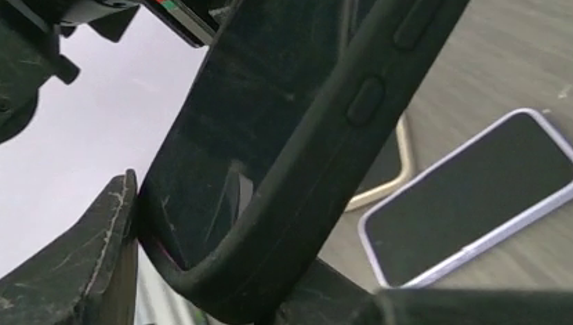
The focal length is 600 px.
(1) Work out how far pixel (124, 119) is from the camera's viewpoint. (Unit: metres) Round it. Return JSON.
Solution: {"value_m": 0.68}
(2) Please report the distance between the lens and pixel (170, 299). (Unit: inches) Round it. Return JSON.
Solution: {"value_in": 24}
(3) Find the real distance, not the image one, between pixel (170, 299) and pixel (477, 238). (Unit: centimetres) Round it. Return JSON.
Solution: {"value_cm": 32}
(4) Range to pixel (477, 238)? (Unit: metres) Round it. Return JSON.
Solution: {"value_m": 0.41}
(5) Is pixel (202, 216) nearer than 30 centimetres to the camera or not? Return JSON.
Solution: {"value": true}
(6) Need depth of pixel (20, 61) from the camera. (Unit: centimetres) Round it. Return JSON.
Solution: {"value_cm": 24}
